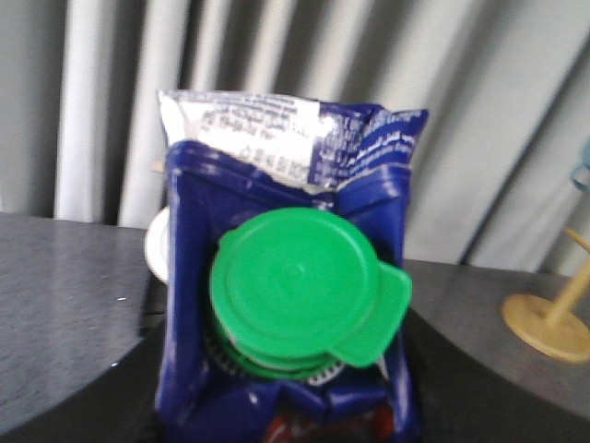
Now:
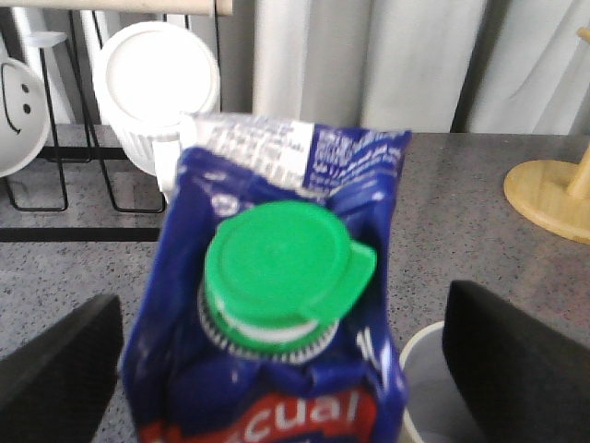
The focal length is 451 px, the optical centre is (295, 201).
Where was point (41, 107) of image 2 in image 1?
hidden
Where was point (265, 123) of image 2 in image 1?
moved
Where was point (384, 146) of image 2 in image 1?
moved
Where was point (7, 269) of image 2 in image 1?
hidden
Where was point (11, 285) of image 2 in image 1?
hidden
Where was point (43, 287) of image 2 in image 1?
hidden
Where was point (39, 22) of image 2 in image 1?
hidden
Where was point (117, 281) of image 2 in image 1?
hidden
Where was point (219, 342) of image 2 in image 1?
moved
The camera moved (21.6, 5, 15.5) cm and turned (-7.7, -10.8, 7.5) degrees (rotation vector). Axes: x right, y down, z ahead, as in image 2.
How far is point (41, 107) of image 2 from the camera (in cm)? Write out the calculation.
Same point in image 1: hidden, so can't triangulate
Depth ≈ 33.2 cm
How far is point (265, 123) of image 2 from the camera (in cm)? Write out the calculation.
Same point in image 1: it moved, so can't triangulate
Depth ≈ 11.7 cm
